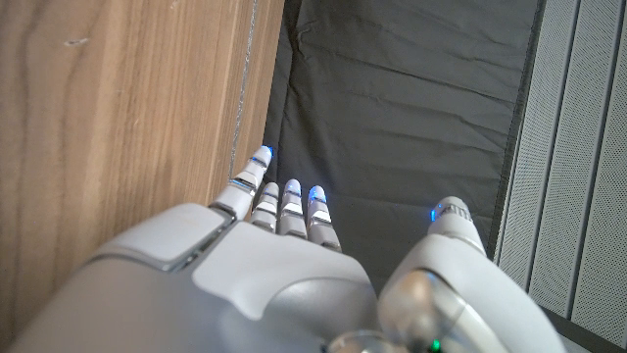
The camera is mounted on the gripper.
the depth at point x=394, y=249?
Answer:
approx. 68.2 cm
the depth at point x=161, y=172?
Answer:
approx. 18.8 cm
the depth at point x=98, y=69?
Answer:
approx. 11.9 cm
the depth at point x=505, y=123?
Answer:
approx. 70.1 cm
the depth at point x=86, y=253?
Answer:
approx. 13.0 cm
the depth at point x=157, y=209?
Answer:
approx. 19.1 cm
